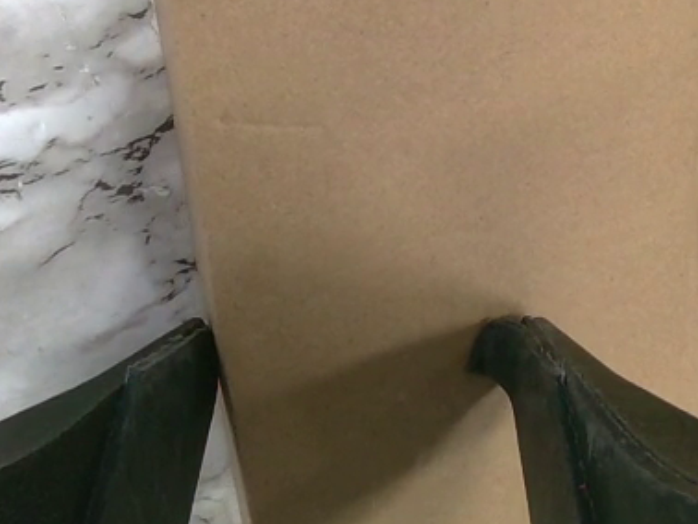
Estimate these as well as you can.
So how far away from us is the surface at (567, 358) in this picture? In mm, please. Roughly 114 mm.
Where along the depth axis is the surface at (682, 384), counting from the camera? In mm, please. Roughly 170 mm.
Which object, the surface at (58, 454) or the surface at (661, 93), has more distance to the camera? The surface at (661, 93).
